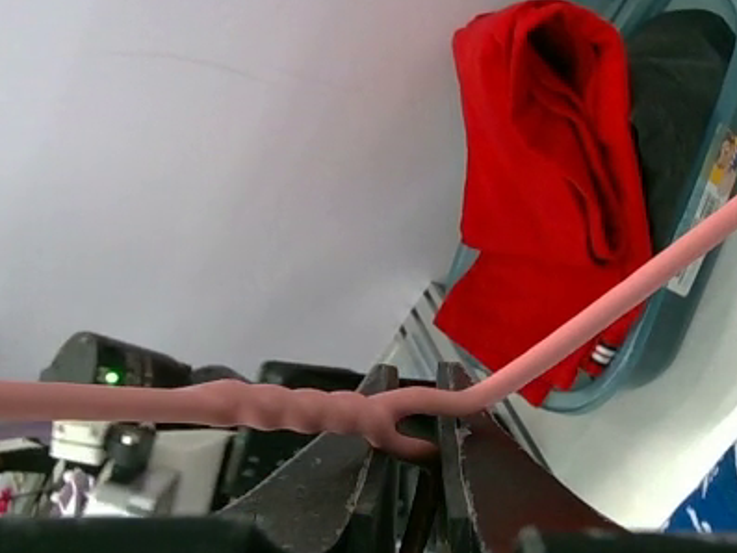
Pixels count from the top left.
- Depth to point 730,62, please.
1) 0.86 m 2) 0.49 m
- 2)
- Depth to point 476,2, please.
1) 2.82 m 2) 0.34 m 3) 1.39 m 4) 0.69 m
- 4)
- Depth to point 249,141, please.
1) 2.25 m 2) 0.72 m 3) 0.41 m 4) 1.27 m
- 2)
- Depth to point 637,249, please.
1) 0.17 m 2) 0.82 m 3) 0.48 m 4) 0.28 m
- 3)
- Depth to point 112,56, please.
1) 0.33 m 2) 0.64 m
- 2)
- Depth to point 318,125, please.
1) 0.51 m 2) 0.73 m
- 2)
